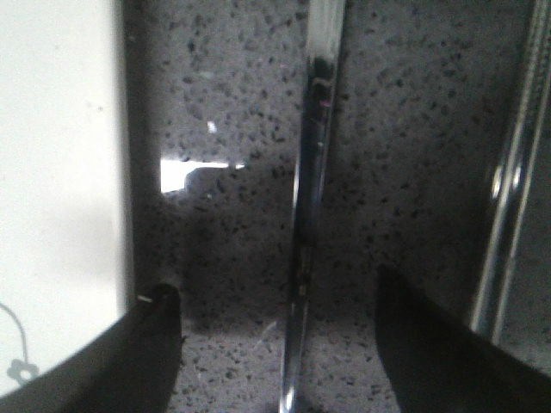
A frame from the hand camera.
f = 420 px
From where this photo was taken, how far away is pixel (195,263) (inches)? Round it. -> That's 5 in.
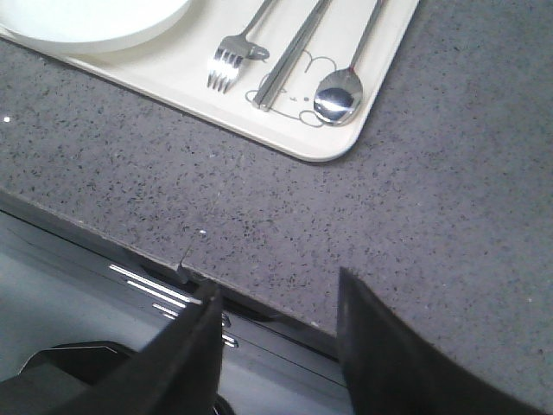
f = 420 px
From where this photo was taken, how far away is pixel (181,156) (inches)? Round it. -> That's 12 in.
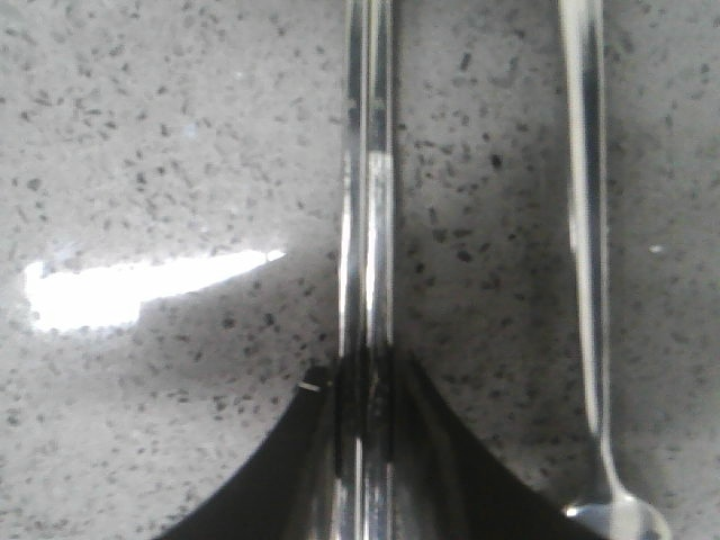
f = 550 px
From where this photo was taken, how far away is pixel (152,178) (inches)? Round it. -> That's 4 in.
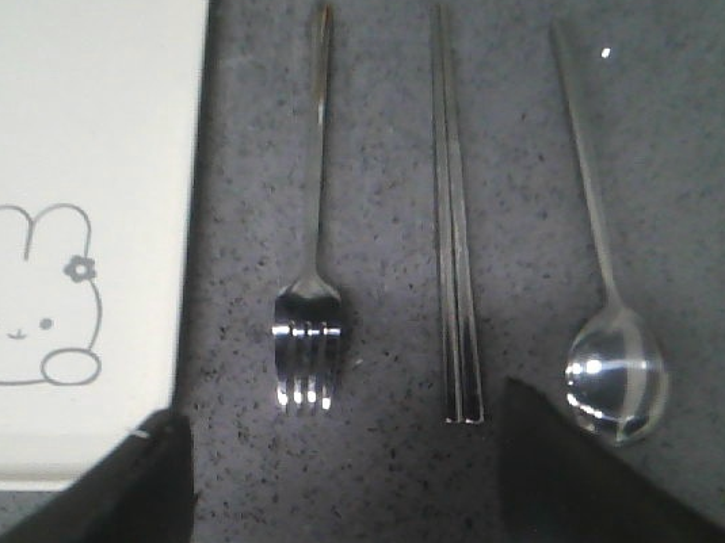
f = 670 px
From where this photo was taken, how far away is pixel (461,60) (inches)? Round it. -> That's 11 in.
